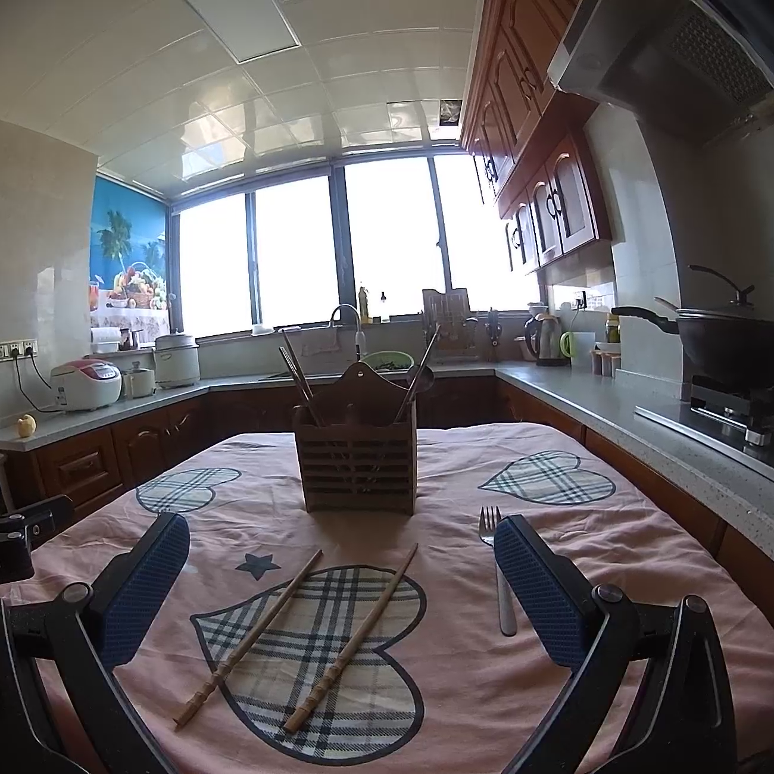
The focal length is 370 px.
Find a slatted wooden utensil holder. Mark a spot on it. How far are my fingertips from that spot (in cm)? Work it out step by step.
Where the fingertips would meet: pixel (342, 508), depth ≈ 12.9 cm
Slatted wooden utensil holder: pixel (356, 461), depth ≈ 44.1 cm
Ahead = object depth - fingertip depth = 44.1 - 12.9 = 31.2 cm
Right of the fingertips ≈ 2.0 cm
Down from the fingertips ≈ 2.8 cm
Total distance = sqrt(ahead^2 + right^2 + down^2) = sqrt(31.2^2 + 2.0^2 + 2.8^2) = 31.4 cm
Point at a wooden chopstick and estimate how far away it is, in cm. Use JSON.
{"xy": [303, 710], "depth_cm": 16.4}
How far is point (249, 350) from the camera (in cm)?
240.1
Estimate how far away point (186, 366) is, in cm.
194.6
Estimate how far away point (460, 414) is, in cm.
162.0
